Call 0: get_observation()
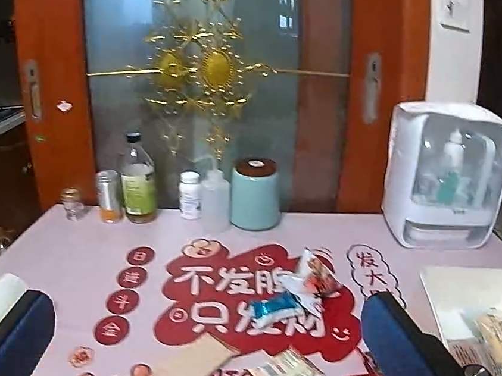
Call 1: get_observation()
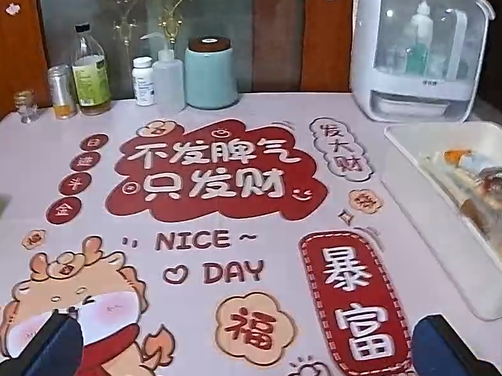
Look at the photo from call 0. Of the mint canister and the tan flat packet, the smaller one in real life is the tan flat packet.
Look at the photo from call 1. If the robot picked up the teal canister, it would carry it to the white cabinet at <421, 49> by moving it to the right in the frame.
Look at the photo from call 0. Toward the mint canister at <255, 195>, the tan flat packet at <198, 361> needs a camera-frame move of 0.11 m to the right, 0.22 m up and 0.28 m forward.
